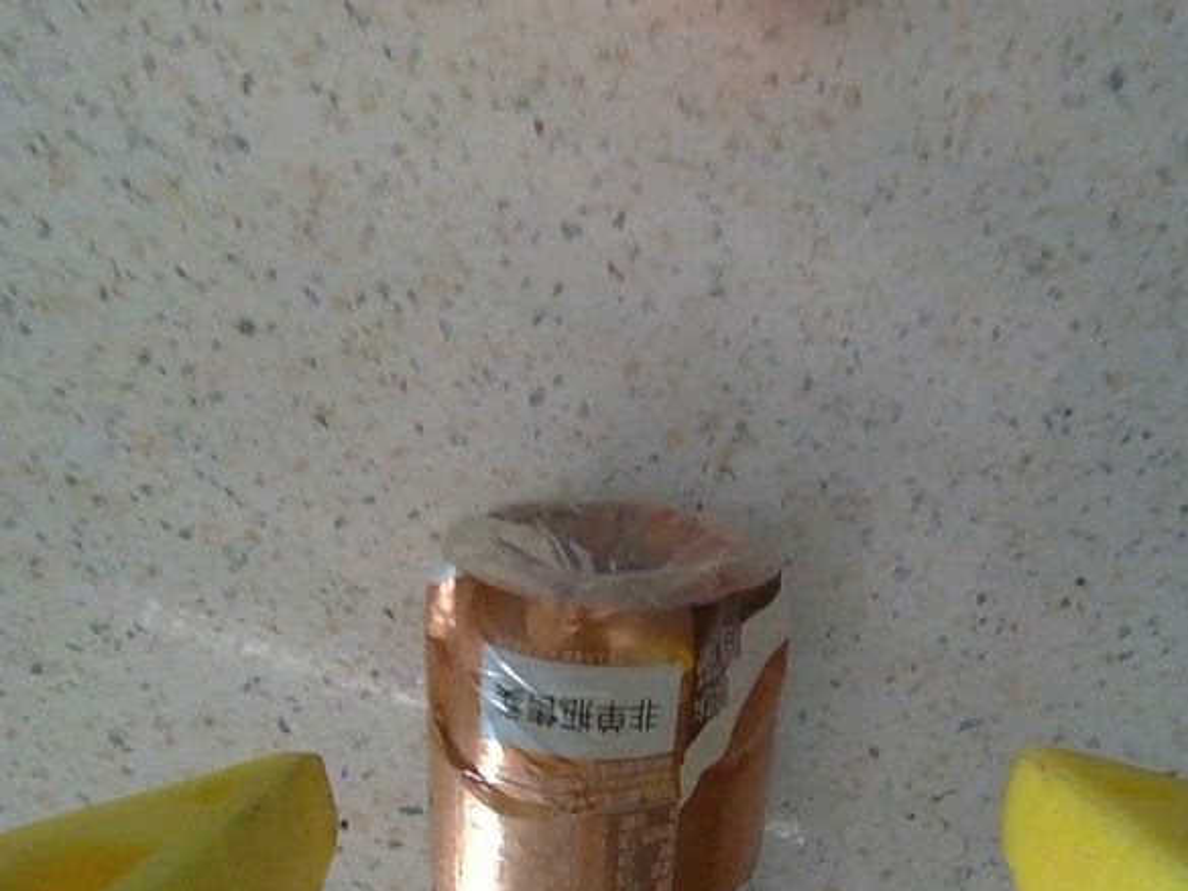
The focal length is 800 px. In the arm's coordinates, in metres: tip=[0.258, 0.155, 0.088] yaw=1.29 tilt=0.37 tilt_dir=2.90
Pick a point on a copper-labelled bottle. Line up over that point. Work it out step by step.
Copper-labelled bottle: pixel (601, 755)
Going straight down, the gripper lands at: (667, 741)
Error right in the picture ≈ -0.009 m
Error up in the picture ≈ -0.002 m
Picture right, in the arm's axes = (cos(yaw), sin(yaw)) = (cos(1.29), sin(1.29)) = (0.277, 0.961)
Picture up, in the arm's axes = (-sin(yaw), cos(yaw)) = (-0.961, 0.277)
Move = error right × picture right + error up × picture up = -0.009 × (0.277, 0.961) + (-0.002) × (-0.961, 0.277) = (-0.001, -0.009) m
New position = tip + move = (0.258, 0.155) + (-0.001, -0.009) = (0.257, 0.146) m
Length of the move = √((-0.001)² + (-0.009)²) = 0.009 m
Lined up before the move (within 0.02 m)? 0.009 < 0.02, so yes
